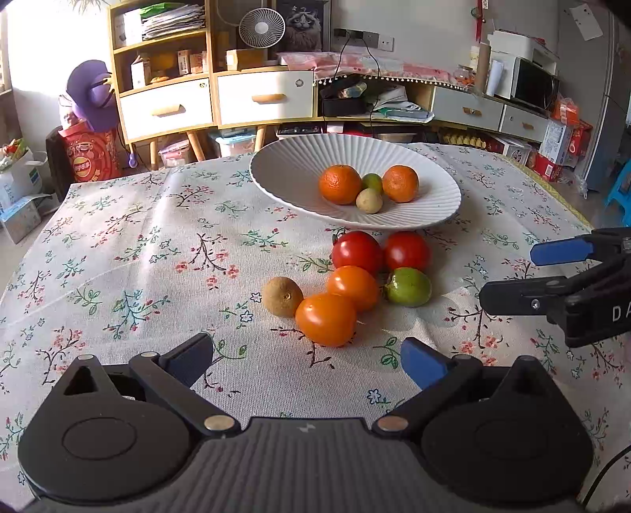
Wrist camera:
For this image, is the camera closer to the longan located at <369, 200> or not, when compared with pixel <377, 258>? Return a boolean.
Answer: false
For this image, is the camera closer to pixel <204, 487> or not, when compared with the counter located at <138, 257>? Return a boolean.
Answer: true
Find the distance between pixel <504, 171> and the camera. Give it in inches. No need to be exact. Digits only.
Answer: 16
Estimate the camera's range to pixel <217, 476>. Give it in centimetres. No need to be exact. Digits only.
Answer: 4
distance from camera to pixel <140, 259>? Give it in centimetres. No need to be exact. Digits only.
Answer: 23
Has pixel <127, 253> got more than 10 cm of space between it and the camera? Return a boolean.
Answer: true
